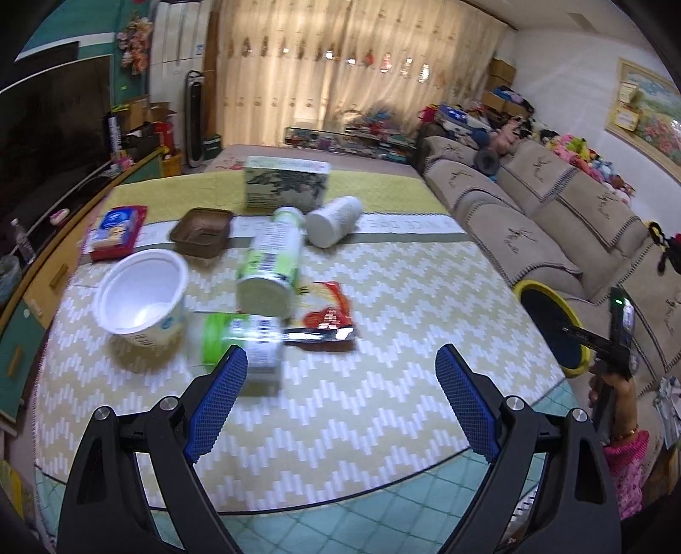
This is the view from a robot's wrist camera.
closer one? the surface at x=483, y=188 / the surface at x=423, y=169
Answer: the surface at x=483, y=188
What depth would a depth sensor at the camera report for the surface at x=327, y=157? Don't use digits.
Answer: two hundred eleven centimetres
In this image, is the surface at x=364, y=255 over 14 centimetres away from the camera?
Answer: yes
